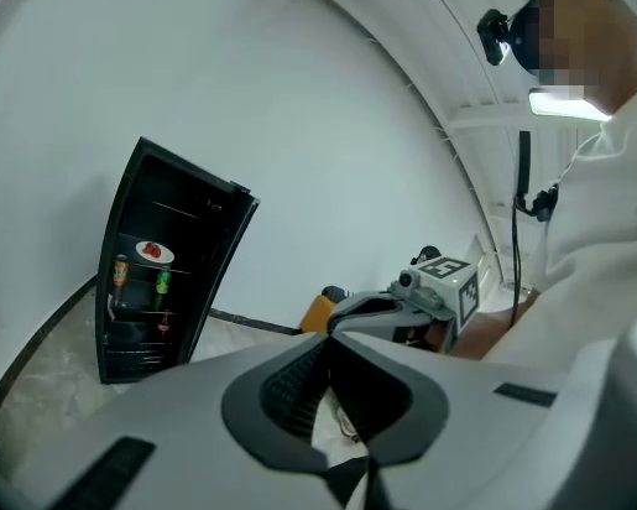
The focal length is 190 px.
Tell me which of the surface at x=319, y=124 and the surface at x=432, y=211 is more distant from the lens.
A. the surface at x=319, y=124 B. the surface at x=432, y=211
B.
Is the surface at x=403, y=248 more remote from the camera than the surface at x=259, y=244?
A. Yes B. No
A.
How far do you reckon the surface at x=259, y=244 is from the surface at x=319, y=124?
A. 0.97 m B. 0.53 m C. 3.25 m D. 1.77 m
A.
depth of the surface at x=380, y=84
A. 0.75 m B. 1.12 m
B.
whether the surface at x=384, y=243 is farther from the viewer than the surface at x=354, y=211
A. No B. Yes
B.
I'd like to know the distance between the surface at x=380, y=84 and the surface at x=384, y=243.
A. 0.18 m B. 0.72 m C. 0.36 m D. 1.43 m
D.
